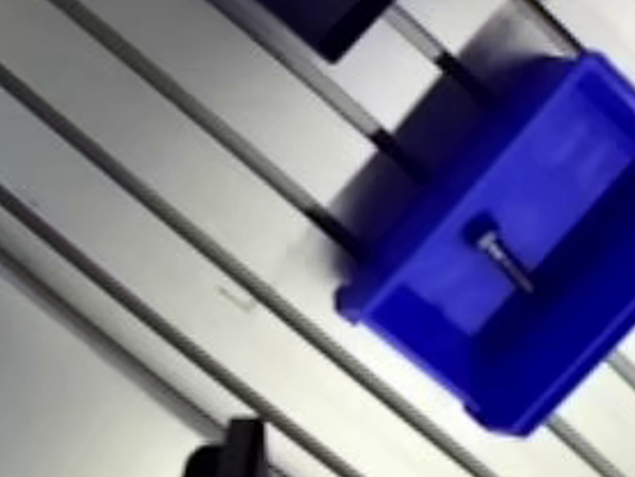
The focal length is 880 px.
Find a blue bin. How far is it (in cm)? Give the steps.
Location: (576, 175)
Endpoints: (449, 165), (632, 325)
Size in the image = √((632 - 449)² + (325 - 165)²) = 243 px
Physical size ≈ 11.2 cm
Depth = focal length · physical size / size in the image = 880 · 11.2 / 243 = 40.6 cm
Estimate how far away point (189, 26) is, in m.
0.41
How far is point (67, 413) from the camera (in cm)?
46.8
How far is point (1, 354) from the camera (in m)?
0.46
